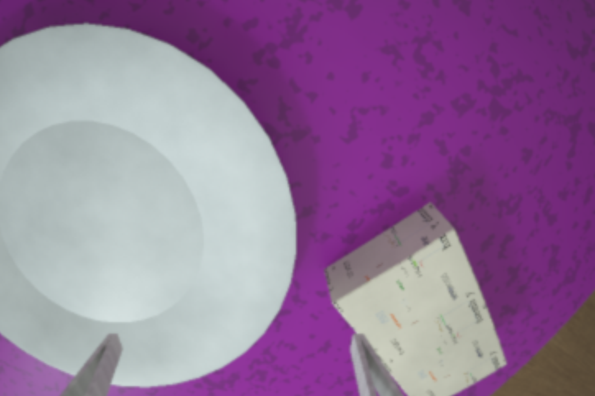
Q1. Is the box at (418, 308) within a radius of 300 millimeters around the gripper fingertips? Write 1 for yes and 0 for no.
A1. 1

Q2. What distance lies between the plate at (110, 204) and the tips of the gripper? In mm, please.
A2. 153

Q3. How far are the tips of the gripper jaws from the point at (114, 50)? In mm, please.
A3. 153

Q4. Vertically, in the tool's frame, how far is it from the tool tip's line to the point at (500, 102)? In mm, please. Positive means down.
A4. -60

Q5. So how far away from us is the point at (500, 102) in this picture? In mm, please.
A5. 189

